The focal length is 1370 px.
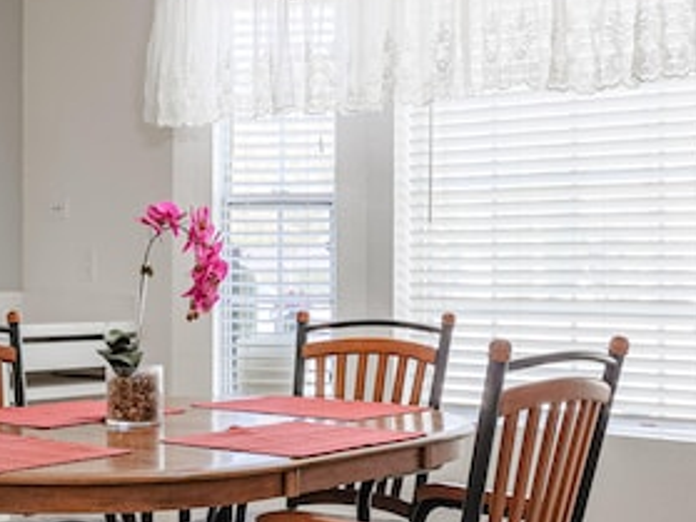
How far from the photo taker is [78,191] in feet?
16.9

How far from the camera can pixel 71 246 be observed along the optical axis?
5147 millimetres

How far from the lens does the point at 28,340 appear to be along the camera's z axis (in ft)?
14.6

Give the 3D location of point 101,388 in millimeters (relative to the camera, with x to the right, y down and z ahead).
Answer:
(-833, 430, 4576)

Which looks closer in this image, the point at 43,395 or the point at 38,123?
the point at 43,395

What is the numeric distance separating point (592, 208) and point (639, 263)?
218mm

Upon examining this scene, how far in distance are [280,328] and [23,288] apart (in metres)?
1.21

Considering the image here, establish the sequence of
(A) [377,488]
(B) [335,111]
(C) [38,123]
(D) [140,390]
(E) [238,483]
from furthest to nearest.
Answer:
(C) [38,123], (B) [335,111], (A) [377,488], (D) [140,390], (E) [238,483]

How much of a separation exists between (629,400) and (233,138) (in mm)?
1665

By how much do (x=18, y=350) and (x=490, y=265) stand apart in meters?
1.51

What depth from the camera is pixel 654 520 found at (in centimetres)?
394

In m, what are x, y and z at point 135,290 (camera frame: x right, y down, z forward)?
(-0.77, 0.11, 4.96)

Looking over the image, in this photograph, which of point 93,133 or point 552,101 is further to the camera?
point 93,133

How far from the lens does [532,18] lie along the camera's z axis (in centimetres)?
399

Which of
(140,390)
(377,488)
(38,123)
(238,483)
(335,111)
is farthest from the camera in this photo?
(38,123)

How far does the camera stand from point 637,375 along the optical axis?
402 cm

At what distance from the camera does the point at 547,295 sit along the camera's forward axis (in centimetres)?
417

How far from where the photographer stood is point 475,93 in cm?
408

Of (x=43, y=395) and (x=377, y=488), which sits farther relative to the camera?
(x=43, y=395)

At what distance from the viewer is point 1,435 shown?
2791mm

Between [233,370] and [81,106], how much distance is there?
3.94 feet

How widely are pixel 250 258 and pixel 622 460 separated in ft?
4.79

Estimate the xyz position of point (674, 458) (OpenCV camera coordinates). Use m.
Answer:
(0.90, 0.55, 3.90)
